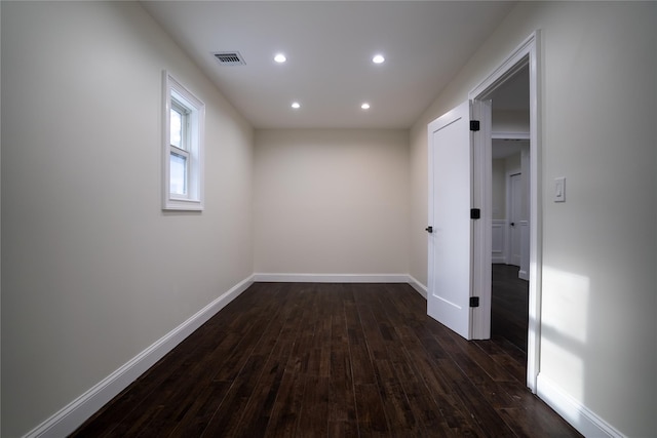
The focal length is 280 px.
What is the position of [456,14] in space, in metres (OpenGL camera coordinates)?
(0.90, 1.43, -1.94)

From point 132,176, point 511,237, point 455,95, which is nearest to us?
point 132,176

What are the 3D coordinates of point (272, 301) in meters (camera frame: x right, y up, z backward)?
(-0.71, -1.04, -3.50)

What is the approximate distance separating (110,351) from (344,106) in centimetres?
330

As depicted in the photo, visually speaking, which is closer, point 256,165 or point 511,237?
point 256,165

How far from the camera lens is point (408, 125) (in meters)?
4.35

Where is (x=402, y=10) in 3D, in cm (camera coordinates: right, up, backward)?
(51, 143, -190)

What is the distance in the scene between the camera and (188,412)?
1472 mm

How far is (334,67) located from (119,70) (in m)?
1.70

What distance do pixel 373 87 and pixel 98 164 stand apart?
2586 mm

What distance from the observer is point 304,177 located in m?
4.52

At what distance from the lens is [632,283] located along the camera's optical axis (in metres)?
1.13

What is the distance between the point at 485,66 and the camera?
2.25 metres

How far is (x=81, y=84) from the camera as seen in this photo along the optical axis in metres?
1.44

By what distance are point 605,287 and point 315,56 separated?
8.24 feet

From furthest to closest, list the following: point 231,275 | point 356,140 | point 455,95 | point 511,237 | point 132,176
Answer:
point 511,237, point 356,140, point 231,275, point 455,95, point 132,176

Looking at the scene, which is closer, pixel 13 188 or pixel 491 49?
pixel 13 188

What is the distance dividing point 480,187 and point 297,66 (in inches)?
79.0

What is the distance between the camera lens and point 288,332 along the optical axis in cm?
252

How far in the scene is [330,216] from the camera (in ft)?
14.8

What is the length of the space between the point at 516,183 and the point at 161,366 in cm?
723

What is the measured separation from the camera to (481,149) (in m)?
2.42

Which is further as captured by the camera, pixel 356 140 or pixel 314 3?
pixel 356 140
